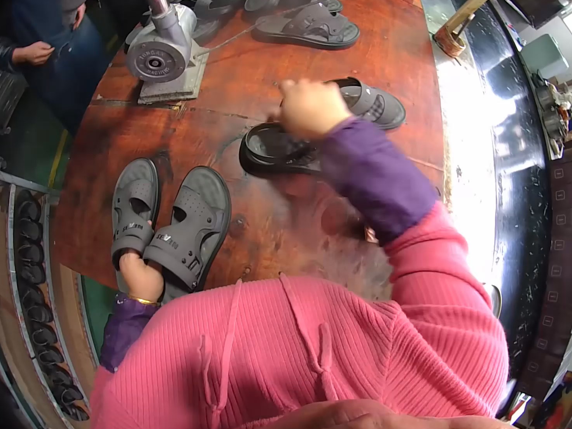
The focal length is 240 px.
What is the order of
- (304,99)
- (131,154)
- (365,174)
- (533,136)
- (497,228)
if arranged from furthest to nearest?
(533,136) → (497,228) → (131,154) → (304,99) → (365,174)

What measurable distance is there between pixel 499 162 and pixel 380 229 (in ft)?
2.25

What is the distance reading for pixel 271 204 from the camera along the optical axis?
43.3cm

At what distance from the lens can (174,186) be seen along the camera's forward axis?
410 millimetres

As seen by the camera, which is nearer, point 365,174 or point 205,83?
point 365,174

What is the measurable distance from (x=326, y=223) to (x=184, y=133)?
0.33 m

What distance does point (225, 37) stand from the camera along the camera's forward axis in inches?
17.21

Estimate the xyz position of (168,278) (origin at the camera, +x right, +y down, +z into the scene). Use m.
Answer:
(-0.208, 0.111, 0.373)

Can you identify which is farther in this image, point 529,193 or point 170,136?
point 529,193

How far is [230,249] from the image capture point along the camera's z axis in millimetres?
413

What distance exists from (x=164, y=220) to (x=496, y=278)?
0.90 metres

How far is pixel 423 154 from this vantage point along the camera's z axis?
0.47 m

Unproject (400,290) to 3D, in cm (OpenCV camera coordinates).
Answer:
(13.0, 9.0, 24.5)

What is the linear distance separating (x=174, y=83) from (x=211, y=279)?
0.39m

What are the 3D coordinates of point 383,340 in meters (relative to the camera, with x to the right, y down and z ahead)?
(0.080, 0.111, 0.174)

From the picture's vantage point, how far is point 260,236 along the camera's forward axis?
0.42 metres

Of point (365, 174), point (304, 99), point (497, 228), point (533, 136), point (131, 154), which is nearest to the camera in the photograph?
point (365, 174)

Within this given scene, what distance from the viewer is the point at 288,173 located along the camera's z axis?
43.3cm

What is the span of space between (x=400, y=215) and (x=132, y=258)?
0.38m

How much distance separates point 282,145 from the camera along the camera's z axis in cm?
41.1

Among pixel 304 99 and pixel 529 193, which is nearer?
pixel 304 99

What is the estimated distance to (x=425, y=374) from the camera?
0.434 feet

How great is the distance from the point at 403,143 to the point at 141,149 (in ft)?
1.81
